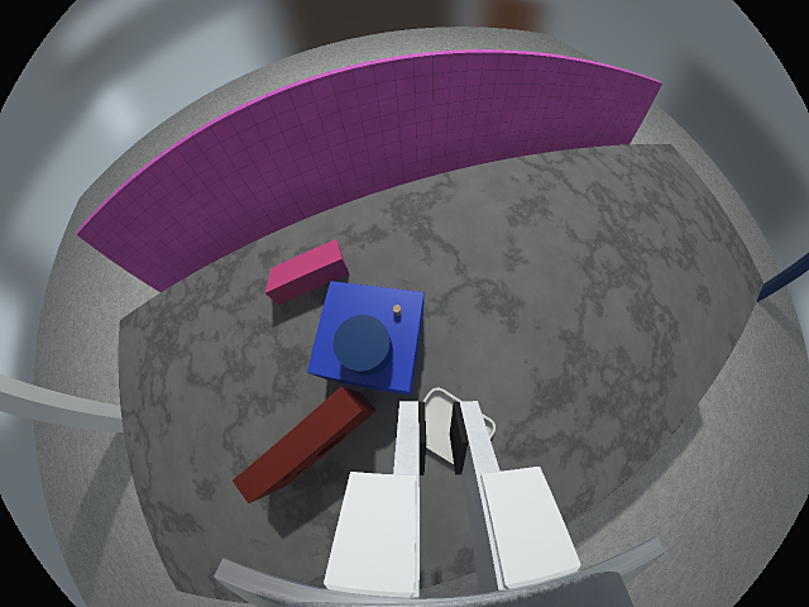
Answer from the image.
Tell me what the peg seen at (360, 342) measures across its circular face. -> 2 in
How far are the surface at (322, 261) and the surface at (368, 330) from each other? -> 6 in
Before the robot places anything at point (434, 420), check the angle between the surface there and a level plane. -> 0°
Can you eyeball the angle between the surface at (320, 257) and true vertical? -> 58°
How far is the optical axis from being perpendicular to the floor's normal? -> 68°
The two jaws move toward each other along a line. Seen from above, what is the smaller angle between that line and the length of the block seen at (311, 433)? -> 45°
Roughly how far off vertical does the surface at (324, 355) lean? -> 90°
